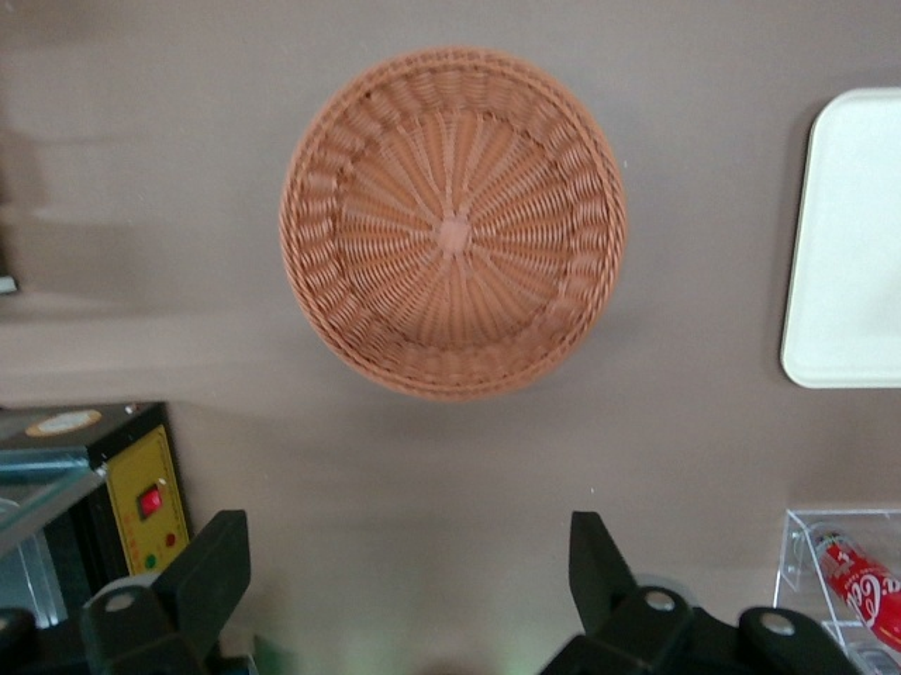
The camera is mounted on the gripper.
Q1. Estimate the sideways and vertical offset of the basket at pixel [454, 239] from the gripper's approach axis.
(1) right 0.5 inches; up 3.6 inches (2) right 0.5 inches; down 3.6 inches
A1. 1

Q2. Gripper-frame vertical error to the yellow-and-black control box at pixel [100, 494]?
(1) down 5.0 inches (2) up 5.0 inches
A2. 1

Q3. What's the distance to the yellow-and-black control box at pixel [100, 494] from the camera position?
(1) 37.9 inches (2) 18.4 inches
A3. 2

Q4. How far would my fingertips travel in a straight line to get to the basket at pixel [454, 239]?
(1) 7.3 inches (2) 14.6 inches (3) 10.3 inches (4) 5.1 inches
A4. 2

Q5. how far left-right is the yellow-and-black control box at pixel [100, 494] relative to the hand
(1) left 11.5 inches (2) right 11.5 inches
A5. 1

